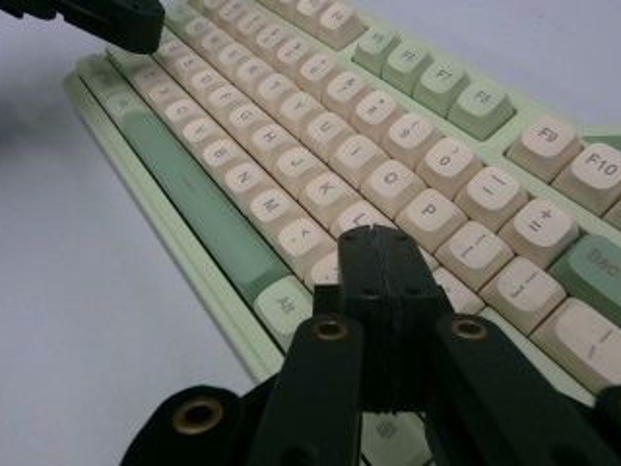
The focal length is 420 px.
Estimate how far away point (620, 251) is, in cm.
11.8
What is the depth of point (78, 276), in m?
0.189
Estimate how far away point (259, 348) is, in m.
0.134
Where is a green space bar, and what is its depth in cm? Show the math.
Location: (251, 265)
Endpoints: (183, 216), (218, 188)
Size in pixels = √((218 - 183)² + (216 - 188)²) = 45 px
Actual size ≈ 1.7 cm
Depth = focal length × actual size / size in pixels = 420 × 1.7 / 45 = 15.9 cm
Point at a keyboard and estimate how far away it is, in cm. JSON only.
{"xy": [299, 127], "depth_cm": 17.6}
